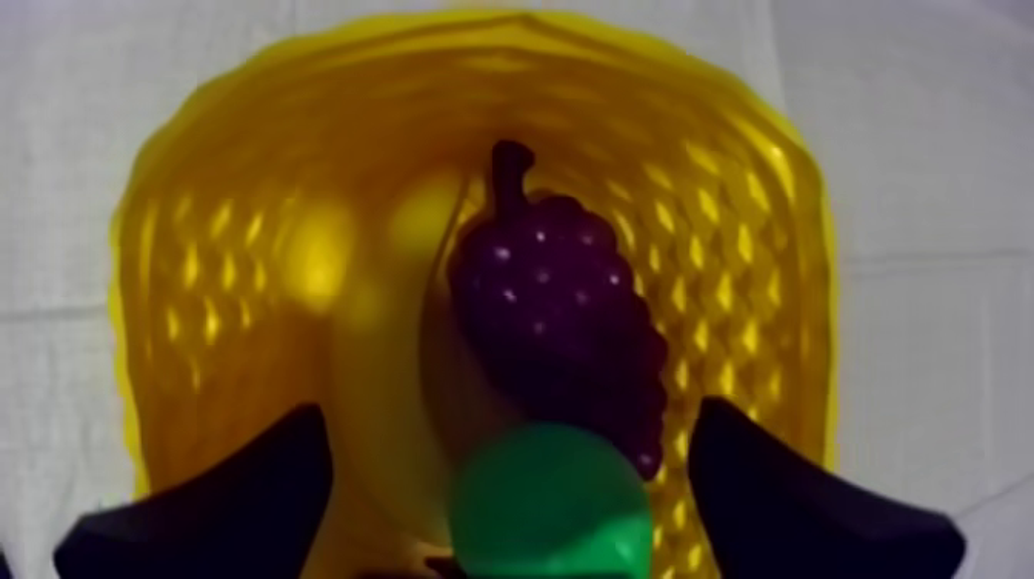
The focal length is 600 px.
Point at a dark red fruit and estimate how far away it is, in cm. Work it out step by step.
Location: (568, 344)
Endpoints: (478, 355), (631, 284)
Span in the image = √((631 − 478)² + (355 − 284)²) = 169 px
Real span ≈ 5.5 cm
Distance from the camera = focal length × real span ÷ span in the image = 600 × 5.5 ÷ 169 = 19.5 cm
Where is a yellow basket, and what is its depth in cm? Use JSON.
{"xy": [306, 185], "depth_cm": 16.8}
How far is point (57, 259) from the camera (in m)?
0.193
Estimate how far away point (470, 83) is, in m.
0.158
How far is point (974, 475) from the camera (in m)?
0.308
